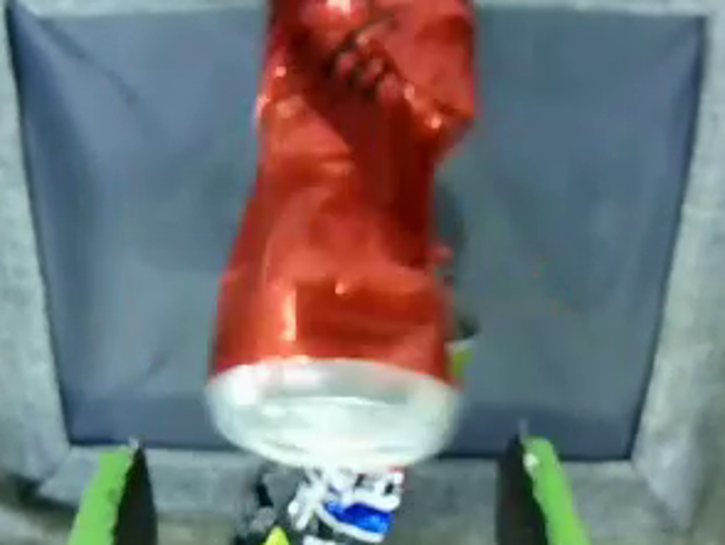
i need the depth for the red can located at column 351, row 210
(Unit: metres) Roughly 0.176 metres from the viewpoint.
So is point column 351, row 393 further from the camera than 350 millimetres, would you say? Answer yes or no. no
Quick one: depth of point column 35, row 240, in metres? Looks like 0.283 metres.
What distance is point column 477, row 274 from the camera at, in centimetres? 28.3 centimetres, roughly.
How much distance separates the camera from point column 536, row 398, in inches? It's 11.9 inches away.
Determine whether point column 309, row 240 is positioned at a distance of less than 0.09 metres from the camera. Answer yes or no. no
